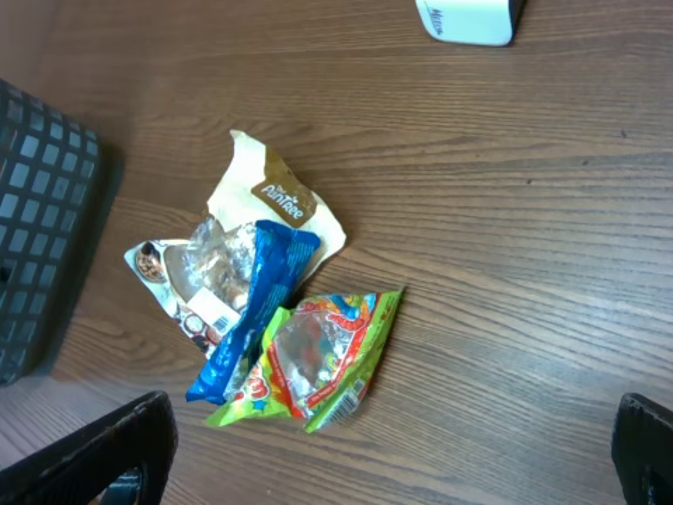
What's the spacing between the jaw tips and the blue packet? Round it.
Roughly 37 cm
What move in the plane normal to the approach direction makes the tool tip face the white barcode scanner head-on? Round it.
Right by 7 cm and up by 9 cm
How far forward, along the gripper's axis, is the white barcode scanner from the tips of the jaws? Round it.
Roughly 38 cm
